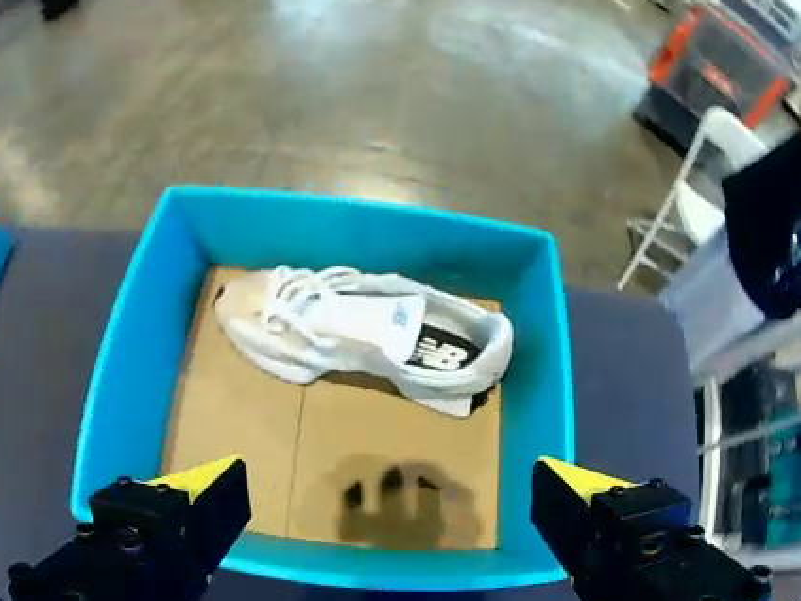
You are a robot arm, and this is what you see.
the white shoe at <305, 326>, width
Answer in a sentence.
=> The true width of the white shoe at <305, 326> is 87 mm.
Find the distance between the white tongue and the camera. Answer in a sentence.
=> The white tongue sits 329 mm from the camera.
Estimate how far the white shoe at <305, 326> lies from the box at <201, 231> in the physical scene. Answer in a sentence.
=> The distance from the box at <201, 231> to the white shoe at <305, 326> is 169 mm.
Quick one: depth of the box at <201, 231>? Answer in a sentence.
=> The box at <201, 231> has a depth from the camera of 379 mm.
